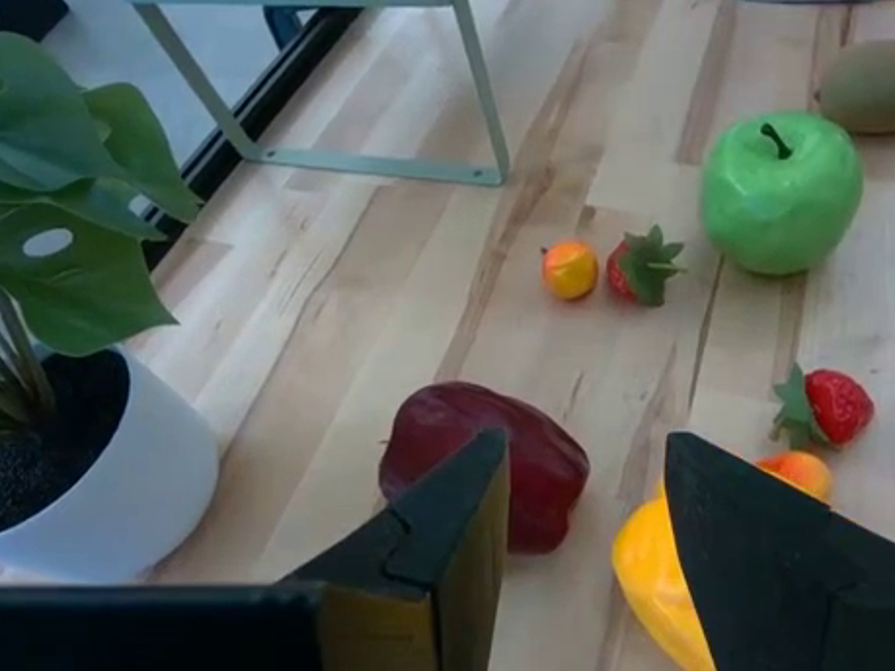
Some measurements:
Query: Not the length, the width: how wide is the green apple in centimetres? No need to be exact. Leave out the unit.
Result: 7
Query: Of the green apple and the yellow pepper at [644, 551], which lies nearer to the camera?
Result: yellow pepper
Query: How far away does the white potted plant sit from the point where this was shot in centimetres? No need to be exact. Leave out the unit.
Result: 25
